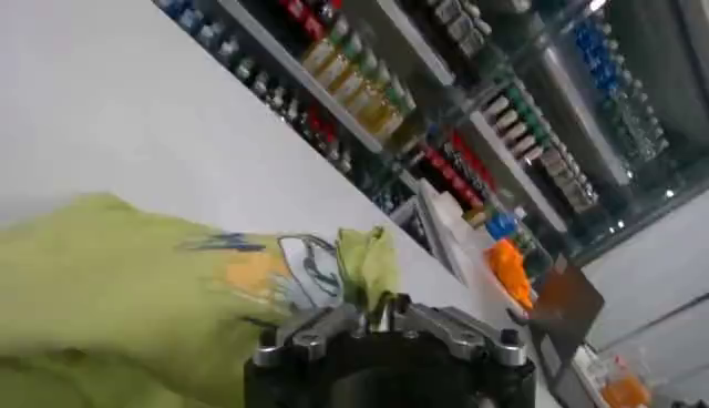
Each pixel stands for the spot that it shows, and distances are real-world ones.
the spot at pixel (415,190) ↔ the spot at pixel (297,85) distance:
0.63 meters
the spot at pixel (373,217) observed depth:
0.65 meters
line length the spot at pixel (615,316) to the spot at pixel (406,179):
1.80 meters
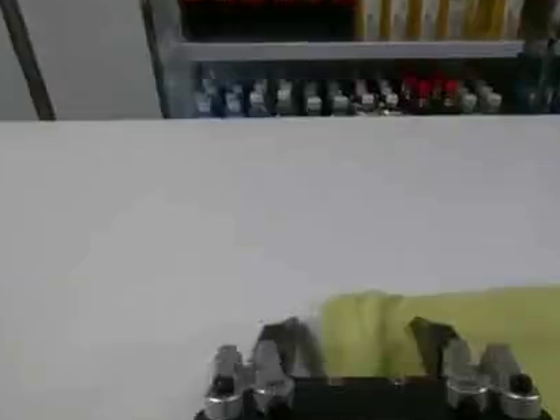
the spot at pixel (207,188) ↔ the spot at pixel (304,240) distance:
0.11 meters
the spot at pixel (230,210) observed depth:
0.36 meters
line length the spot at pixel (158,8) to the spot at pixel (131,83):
0.79 meters
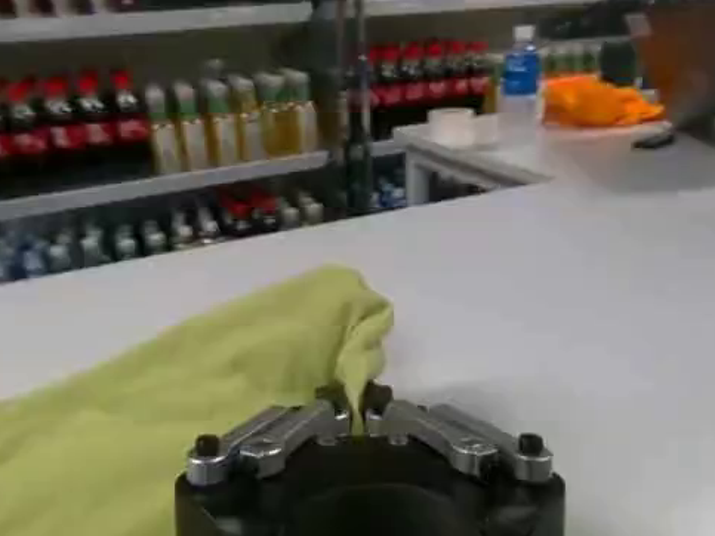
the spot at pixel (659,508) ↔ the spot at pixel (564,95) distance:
1.03 meters
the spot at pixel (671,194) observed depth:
0.64 meters
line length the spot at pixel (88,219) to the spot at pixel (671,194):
1.31 meters
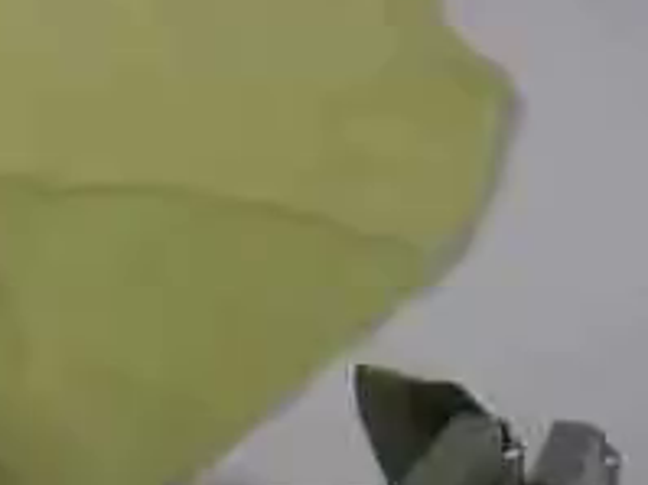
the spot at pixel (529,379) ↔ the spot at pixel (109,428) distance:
0.11 meters
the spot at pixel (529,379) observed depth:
0.29 meters
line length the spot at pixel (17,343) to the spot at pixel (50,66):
0.14 meters
